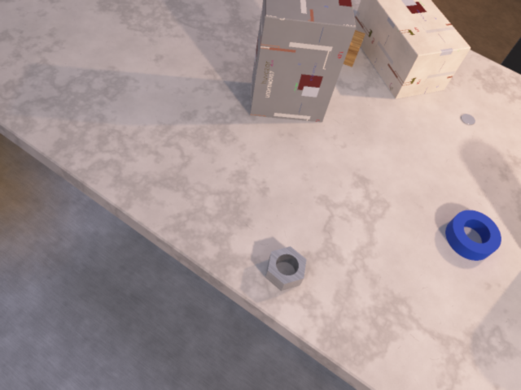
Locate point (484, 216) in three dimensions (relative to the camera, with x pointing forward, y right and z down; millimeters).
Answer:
(541, 270, 26)

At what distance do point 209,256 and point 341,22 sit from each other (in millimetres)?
293

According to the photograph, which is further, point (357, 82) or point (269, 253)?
point (357, 82)

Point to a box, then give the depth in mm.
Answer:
(299, 57), 523 mm

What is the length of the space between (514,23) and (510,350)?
6.984 ft

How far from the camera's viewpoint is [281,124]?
0.60m

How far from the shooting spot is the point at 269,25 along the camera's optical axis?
1.598ft

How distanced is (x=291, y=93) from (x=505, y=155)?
318 mm

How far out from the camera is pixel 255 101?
1.914 feet

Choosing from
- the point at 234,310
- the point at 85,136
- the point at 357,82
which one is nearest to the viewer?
the point at 85,136

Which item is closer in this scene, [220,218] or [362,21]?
[220,218]

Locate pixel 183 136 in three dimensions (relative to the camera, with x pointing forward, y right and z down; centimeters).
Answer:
(57.4, -9.8, -7.5)

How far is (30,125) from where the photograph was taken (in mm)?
553

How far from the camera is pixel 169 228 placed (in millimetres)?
501

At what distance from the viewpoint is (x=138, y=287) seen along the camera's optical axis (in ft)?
3.97

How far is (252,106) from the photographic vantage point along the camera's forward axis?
592mm

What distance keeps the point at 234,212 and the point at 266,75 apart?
172 mm

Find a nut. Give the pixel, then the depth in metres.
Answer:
(290, 258), 0.487 metres

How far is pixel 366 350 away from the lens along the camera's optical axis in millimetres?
455
